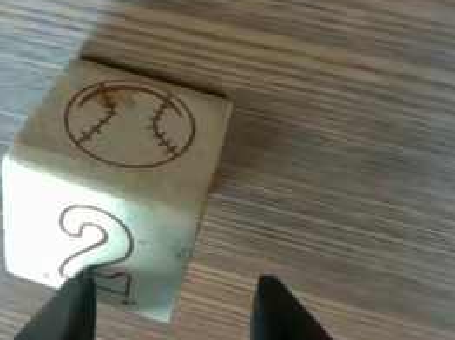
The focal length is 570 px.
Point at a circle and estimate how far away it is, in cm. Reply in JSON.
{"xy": [129, 120], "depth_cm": 9.4}
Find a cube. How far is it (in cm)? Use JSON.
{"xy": [113, 155], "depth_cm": 8.9}
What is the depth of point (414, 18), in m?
0.084
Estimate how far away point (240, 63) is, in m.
0.096
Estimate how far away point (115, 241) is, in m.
0.090
